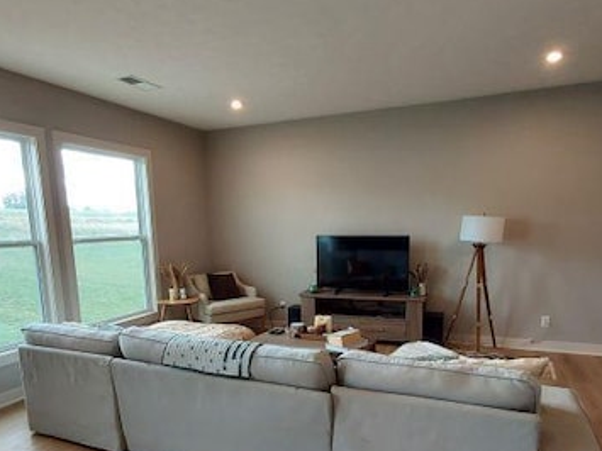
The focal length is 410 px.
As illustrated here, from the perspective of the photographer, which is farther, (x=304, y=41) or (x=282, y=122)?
(x=282, y=122)

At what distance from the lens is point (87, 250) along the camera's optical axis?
4.10 m

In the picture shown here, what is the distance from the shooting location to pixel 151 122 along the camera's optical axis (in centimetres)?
493

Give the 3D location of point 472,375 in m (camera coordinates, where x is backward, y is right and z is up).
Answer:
(-1.67, 0.71, -0.64)

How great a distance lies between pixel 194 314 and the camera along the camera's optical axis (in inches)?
193

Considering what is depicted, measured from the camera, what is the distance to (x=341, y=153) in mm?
5148

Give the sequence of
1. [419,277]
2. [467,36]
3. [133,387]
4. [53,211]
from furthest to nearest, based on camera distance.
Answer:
[419,277] → [53,211] → [467,36] → [133,387]

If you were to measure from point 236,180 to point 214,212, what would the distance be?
56 cm

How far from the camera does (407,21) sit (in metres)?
2.83

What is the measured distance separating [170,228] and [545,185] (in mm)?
4167

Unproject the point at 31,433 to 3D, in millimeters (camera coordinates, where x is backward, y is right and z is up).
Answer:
(-2598, -1845, -1426)

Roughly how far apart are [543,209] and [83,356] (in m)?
4.35

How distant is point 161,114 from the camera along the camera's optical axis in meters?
4.91

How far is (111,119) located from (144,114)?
510 mm

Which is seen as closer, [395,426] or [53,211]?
[395,426]

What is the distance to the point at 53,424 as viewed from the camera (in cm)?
249

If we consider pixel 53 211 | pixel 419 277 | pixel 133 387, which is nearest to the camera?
pixel 133 387

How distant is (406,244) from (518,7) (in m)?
2.49

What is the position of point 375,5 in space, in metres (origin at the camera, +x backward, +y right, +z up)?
(-2.63, 0.42, 1.23)

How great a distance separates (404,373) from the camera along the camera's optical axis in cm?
175

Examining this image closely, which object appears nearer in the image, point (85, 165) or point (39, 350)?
point (39, 350)

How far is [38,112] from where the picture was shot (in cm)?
367

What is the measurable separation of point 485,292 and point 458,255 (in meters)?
0.50
